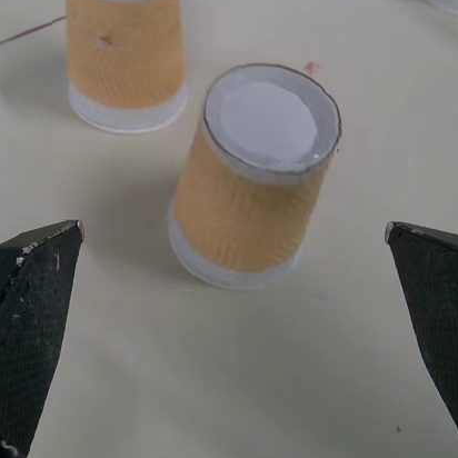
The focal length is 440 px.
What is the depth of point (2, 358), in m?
0.063
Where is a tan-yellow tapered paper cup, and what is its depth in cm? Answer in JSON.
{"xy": [267, 135], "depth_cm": 16.7}
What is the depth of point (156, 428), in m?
0.186
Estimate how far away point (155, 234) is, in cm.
23.1
